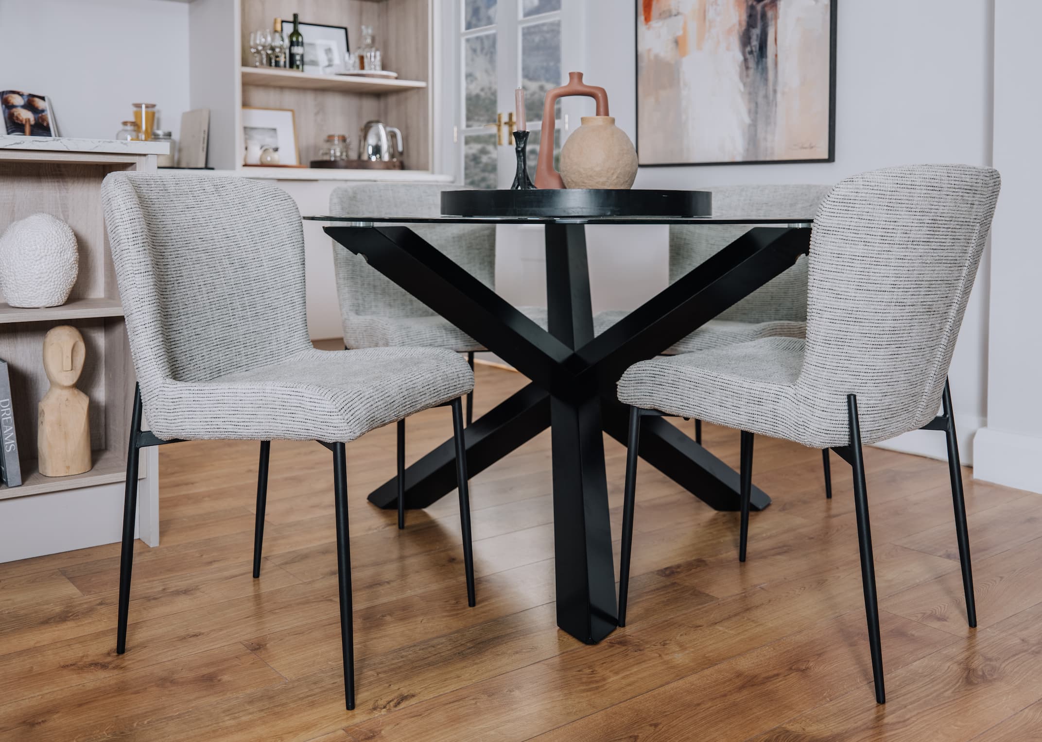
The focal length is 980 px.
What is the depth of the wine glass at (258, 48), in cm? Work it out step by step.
Edge pixels: (256, 31), (260, 66)
Actual size ≈ 16.3 cm
Apparent size = √((260 - 256)² + (66 - 31)²) = 35 px
Depth = focal length · actual size / apparent size = 980 · 16.3 / 35 = 456.4 cm
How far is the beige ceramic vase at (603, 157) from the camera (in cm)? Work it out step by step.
Edge pixels: (561, 157), (637, 157)
Actual size ≈ 15.3 cm
Apparent size = 637 - 561 = 76 px
Depth = focal length · actual size / apparent size = 980 · 15.3 / 76 = 197.3 cm
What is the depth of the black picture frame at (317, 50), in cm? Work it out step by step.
Edge pixels: (282, 34), (348, 34)
Actual size ≈ 31.5 cm
Apparent size = 348 - 282 = 66 px
Depth = focal length · actual size / apparent size = 980 · 31.5 / 66 = 467.7 cm
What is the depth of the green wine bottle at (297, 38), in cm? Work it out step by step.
Edge pixels: (296, 13), (296, 70)
Actual size ≈ 26.6 cm
Apparent size = 70 - 13 = 57 px
Depth = focal length · actual size / apparent size = 980 · 26.6 / 57 = 457.3 cm
